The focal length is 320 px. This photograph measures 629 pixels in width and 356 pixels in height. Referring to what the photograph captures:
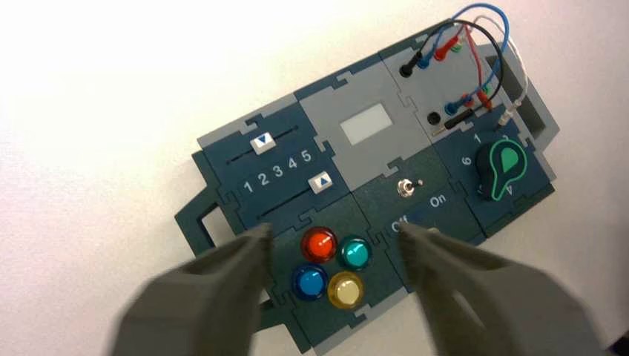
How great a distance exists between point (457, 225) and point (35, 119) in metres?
0.449

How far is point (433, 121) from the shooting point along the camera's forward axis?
0.320 meters

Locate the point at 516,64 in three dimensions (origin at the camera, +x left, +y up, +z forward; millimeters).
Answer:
(-224, 126, 350)

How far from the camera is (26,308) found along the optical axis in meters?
0.312

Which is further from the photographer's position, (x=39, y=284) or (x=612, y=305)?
(x=612, y=305)

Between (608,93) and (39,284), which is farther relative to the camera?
(608,93)

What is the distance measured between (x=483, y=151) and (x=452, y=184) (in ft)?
0.145

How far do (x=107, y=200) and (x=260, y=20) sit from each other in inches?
10.79

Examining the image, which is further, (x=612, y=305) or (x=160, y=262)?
(x=612, y=305)

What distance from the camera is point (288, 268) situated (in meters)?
0.280

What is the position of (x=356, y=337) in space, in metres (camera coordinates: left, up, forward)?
(-0.049, -0.183, 0.367)

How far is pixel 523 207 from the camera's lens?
32.6 centimetres

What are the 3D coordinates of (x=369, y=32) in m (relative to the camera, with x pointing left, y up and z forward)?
(-0.074, 0.192, 0.418)

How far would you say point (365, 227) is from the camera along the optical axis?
29.5cm

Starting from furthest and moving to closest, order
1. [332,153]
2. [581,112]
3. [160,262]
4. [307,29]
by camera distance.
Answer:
1. [581,112]
2. [307,29]
3. [160,262]
4. [332,153]

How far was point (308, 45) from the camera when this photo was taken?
401mm

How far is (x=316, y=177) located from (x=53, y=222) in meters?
0.277

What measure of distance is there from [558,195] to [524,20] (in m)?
0.259

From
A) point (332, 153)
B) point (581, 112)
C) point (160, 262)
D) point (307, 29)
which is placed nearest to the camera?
point (332, 153)

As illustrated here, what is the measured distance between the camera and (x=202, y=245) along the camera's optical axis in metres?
0.290

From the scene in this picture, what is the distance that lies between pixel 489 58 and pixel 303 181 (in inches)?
9.74

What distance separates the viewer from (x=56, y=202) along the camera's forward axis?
1.082 ft

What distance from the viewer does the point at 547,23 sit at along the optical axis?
1.551 feet
